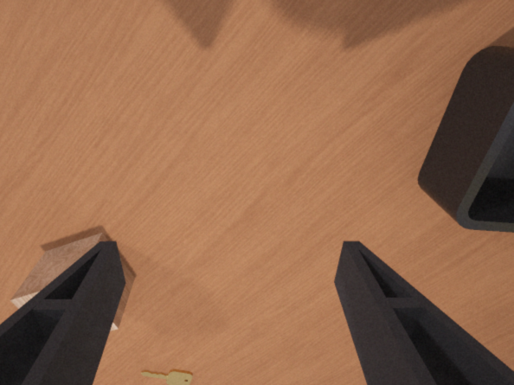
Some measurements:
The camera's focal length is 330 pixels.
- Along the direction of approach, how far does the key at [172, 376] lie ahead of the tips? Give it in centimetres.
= 13.6
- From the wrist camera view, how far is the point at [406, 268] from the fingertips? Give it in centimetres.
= 25.1
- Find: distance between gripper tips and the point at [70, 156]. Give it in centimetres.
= 18.1
